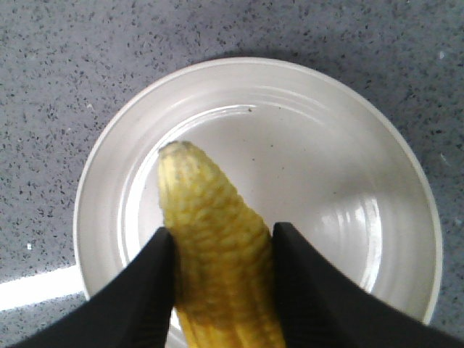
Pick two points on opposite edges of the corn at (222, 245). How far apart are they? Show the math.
Real size ≈ 2.9 cm
Opposite edges: (176, 252), (270, 238)
Size in pixels = √((270 − 176)² + (252 − 238)²) = 95 px
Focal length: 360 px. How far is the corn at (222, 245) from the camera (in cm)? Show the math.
Distance from the camera = focal length × real size ÷ size in pixels = 360 × 2.9 ÷ 95 = 11.0 cm
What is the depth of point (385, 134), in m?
0.175
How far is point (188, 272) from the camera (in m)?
0.103
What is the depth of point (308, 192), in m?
0.204
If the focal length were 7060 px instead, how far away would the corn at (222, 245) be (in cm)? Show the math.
Distance from the camera = focal length × real size ÷ size in pixels = 7060 × 2.9 ÷ 95 = 215.5 cm
